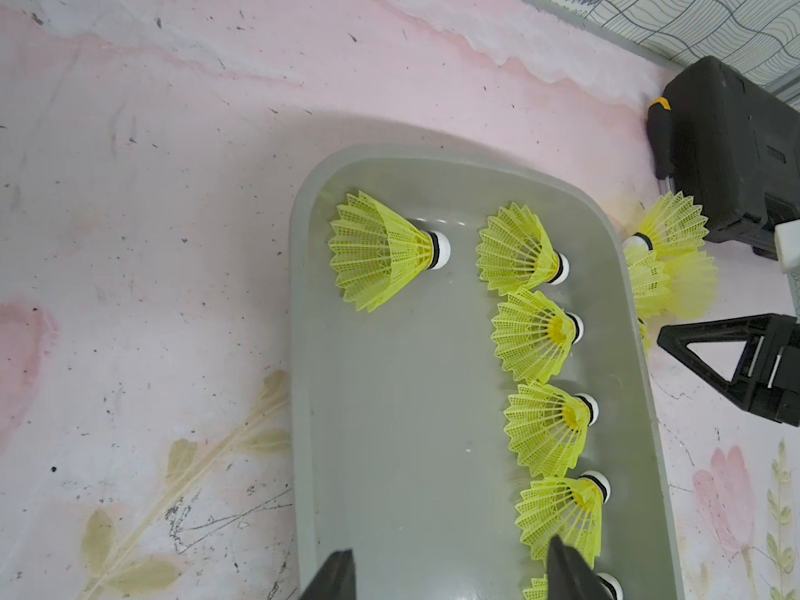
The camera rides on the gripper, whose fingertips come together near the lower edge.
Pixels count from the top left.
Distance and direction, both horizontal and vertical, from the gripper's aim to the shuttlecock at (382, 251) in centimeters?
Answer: 4.2 cm left and 1.0 cm up
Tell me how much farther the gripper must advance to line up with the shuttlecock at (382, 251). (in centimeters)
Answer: roughly 18.8 cm
